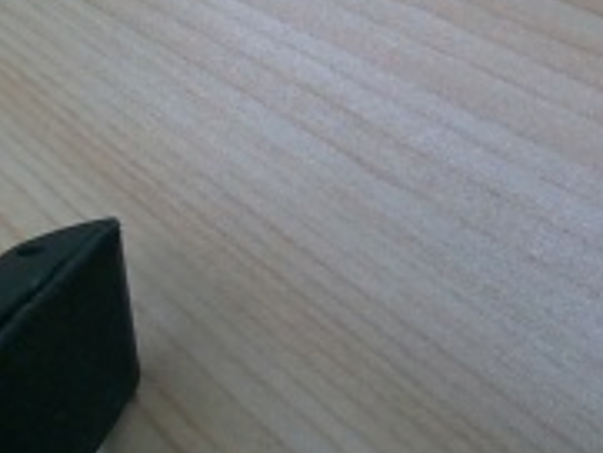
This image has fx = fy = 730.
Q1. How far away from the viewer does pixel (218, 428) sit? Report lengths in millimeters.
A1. 98 mm

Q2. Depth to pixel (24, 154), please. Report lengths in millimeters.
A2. 120 mm

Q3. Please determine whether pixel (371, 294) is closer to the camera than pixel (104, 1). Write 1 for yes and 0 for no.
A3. 1

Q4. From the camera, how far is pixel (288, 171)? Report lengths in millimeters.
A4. 112 mm

